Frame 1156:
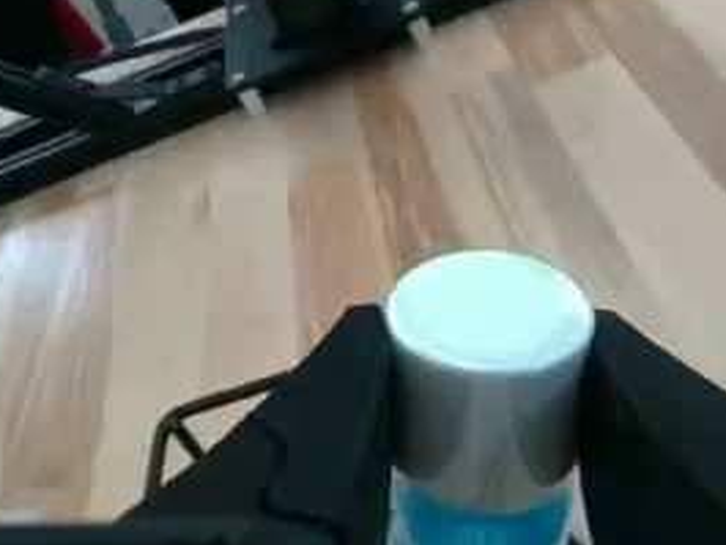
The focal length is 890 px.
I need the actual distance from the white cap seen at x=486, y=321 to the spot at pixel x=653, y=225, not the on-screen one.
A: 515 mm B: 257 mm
B

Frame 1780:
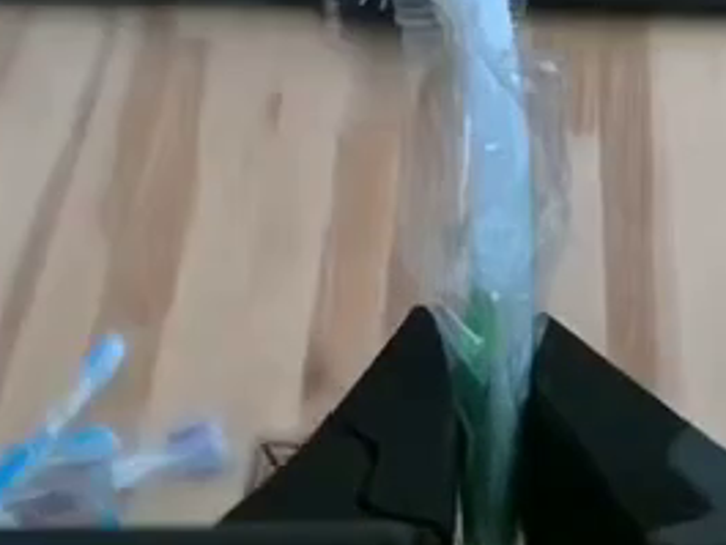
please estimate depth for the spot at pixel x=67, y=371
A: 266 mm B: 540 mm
B

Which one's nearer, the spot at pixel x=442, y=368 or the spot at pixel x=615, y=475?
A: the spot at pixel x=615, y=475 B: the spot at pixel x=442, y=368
A

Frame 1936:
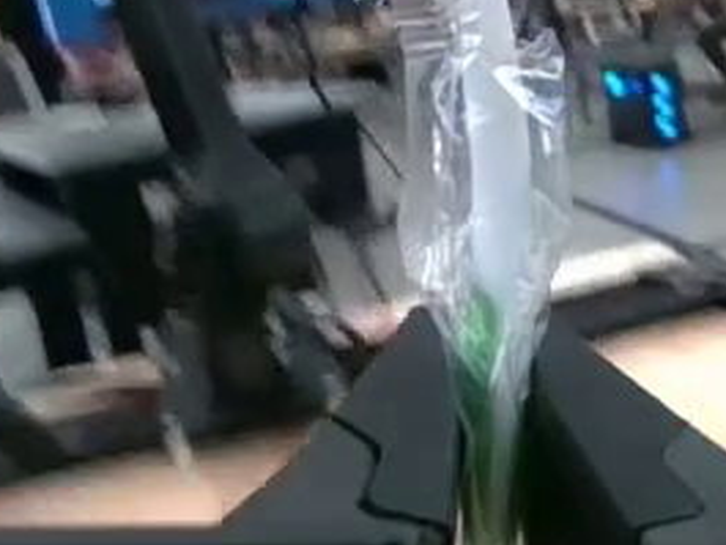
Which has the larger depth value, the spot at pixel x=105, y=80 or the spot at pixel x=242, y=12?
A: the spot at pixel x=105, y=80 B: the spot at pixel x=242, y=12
A

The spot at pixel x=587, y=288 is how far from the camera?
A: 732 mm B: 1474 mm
A

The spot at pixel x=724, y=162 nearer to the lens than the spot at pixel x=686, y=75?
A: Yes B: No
A

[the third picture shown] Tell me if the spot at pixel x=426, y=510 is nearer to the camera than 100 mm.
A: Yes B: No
A

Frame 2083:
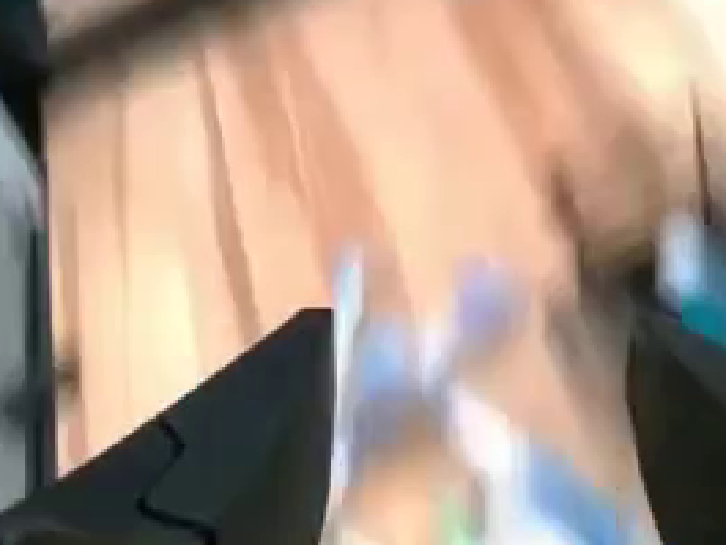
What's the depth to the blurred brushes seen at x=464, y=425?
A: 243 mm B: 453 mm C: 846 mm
B

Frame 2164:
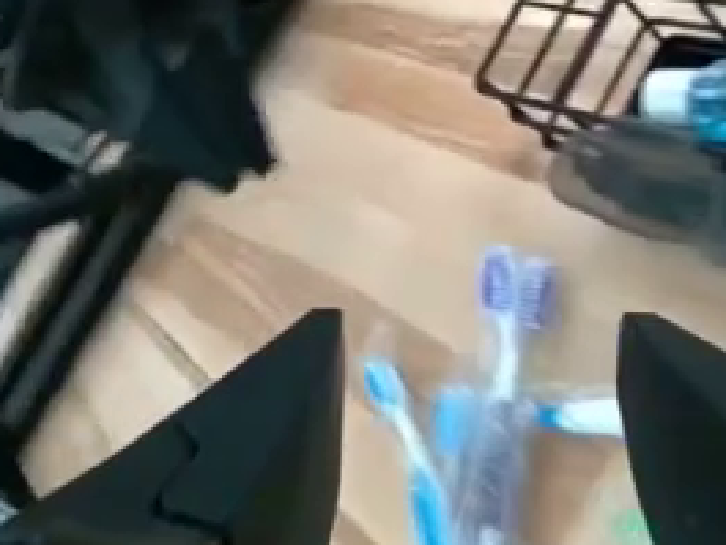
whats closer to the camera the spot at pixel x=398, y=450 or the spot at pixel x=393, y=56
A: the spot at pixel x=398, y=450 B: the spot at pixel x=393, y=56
A

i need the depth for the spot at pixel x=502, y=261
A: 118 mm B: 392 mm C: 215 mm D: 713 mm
B

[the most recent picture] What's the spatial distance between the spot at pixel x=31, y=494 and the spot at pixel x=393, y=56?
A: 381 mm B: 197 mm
A

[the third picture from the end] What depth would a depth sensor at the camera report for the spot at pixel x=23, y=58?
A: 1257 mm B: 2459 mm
B

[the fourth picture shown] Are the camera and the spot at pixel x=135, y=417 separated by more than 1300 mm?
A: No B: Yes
A

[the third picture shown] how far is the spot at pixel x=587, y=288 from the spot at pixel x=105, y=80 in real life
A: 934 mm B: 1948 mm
A

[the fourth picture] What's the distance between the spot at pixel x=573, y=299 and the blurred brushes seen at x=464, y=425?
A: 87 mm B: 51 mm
A

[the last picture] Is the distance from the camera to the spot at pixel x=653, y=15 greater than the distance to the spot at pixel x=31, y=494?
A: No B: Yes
A

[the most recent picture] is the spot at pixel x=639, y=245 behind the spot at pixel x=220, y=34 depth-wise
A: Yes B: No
A

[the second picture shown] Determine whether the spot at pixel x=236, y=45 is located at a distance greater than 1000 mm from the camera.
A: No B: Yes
A

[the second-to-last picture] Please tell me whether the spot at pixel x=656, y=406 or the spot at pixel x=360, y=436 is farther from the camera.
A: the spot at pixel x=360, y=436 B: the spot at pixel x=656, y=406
A

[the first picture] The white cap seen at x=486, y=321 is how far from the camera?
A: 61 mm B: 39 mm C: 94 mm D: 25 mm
C

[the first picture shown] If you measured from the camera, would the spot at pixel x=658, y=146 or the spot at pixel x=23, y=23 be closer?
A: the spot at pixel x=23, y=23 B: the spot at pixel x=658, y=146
B

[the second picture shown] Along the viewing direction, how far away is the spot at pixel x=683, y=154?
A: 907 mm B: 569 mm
B

